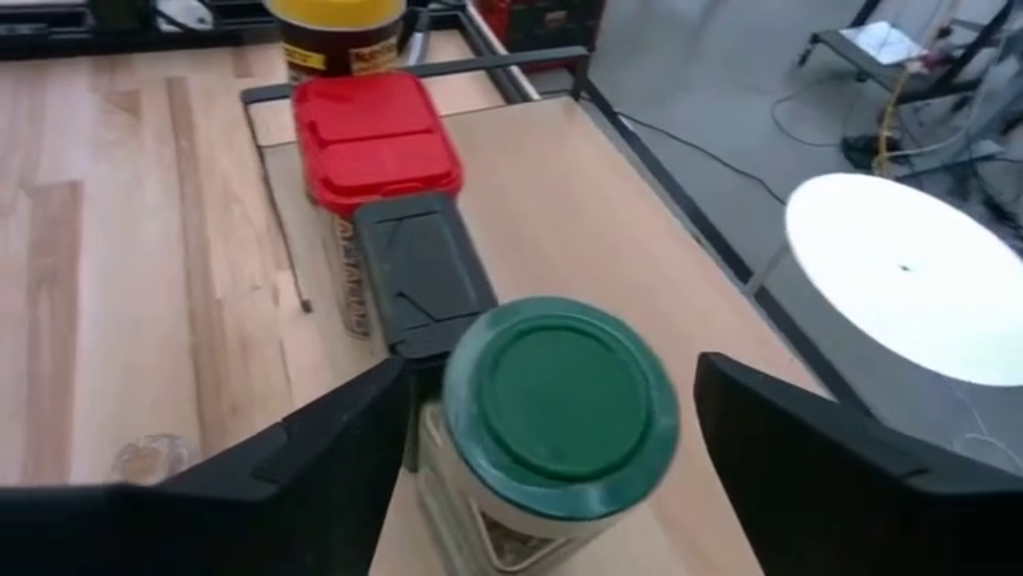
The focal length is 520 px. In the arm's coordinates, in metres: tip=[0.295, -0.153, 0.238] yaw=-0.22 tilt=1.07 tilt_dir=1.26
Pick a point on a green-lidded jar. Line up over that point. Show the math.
Green-lidded jar: pixel (557, 404)
Going straight down, the gripper lands at: (559, 379)
Offset right in the image ≈ -0.003 m
Offset up in the image ≈ -0.011 m
Image right, in the arm's axes = (cos(yaw), sin(yaw)) = (cos(-0.22), sin(-0.22)) = (0.976, -0.218)
Image up, in the arm's axes = (-sin(yaw), cos(yaw)) = (0.218, 0.976)
Move = offset right × image right + offset up × image up = -0.003 × (0.976, -0.218) + (-0.011) × (0.218, 0.976) = (-0.005, -0.010) m
Target = tip + move = (0.295, -0.153) + (-0.005, -0.010) = (0.290, -0.163) m
Distance to move = √((-0.005)² + (-0.010)²) = 0.011 m
Lined up before moving (within 0.02 m)? 0.011 < 0.02, so yes
